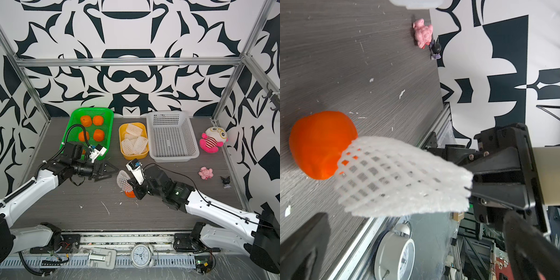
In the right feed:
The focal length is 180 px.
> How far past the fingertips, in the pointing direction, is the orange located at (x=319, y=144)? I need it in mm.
Roughly 98 mm.
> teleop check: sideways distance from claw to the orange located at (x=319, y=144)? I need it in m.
Left by 0.098 m.
